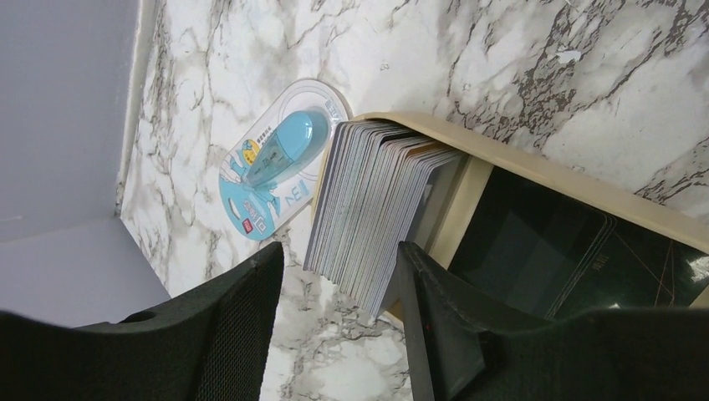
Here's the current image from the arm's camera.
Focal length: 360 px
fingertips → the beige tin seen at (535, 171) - 8.2 centimetres.
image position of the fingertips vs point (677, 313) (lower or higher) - Higher.
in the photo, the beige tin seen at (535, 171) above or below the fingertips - Above.
